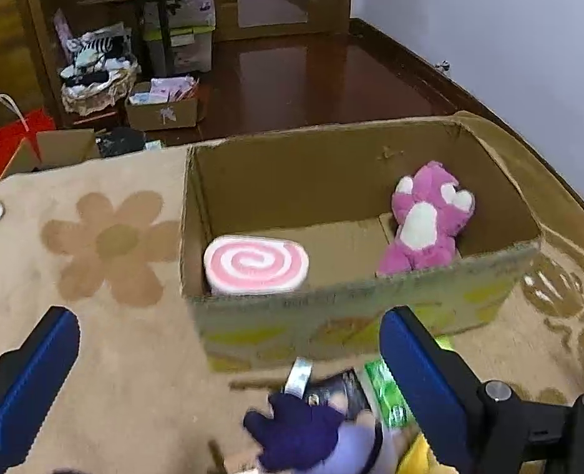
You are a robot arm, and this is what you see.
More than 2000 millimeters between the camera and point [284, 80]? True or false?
False.
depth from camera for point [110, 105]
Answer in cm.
Around 111 centimeters.
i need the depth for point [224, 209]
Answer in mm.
Around 340 millimeters.
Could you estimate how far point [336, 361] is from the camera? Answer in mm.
Around 287 millimeters.
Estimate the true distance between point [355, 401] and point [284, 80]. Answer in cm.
Around 153 centimeters.
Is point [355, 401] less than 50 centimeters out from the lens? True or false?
True.
